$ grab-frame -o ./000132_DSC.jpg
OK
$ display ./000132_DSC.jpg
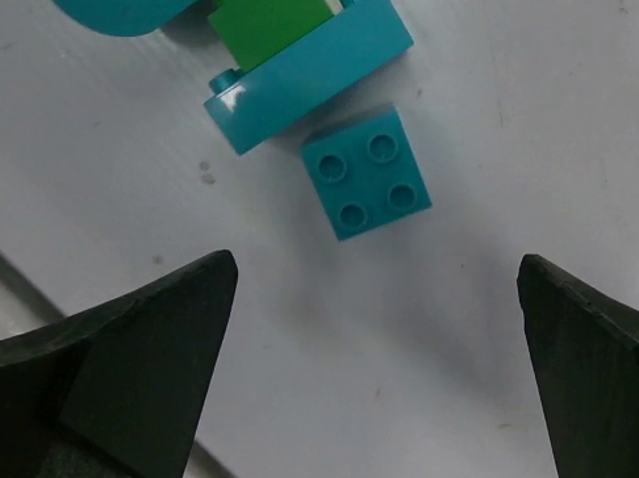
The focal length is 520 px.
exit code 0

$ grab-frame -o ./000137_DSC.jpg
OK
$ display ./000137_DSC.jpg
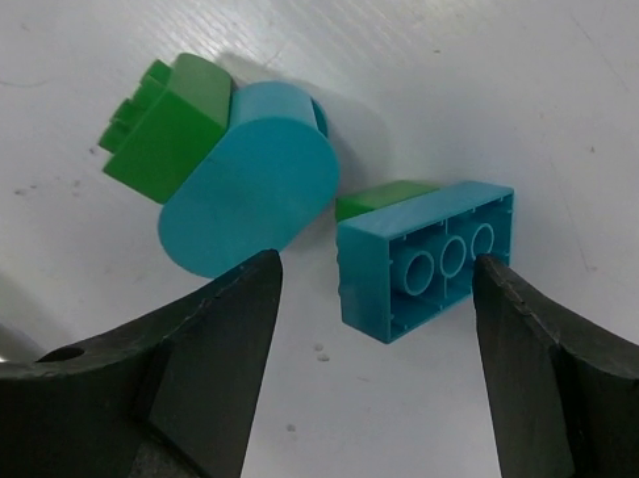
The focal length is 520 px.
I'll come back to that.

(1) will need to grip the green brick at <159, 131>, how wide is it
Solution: around 2.5 cm
